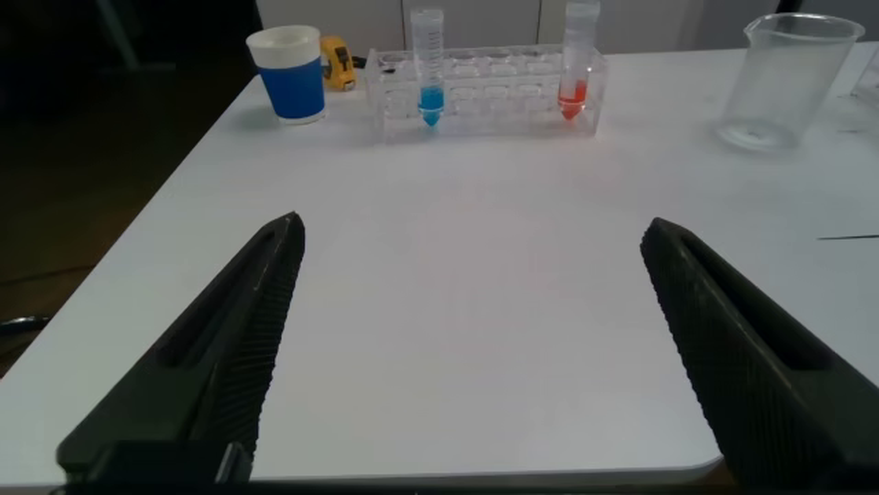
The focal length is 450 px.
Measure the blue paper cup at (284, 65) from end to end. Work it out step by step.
True size: about 10.8 cm
Edges: (282, 26), (289, 123)
Size in the image = sqrt((289 - 282)^2 + (123 - 26)^2) = 97 px
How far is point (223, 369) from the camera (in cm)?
7.0
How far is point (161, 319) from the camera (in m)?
0.301
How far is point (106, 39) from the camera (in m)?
2.784
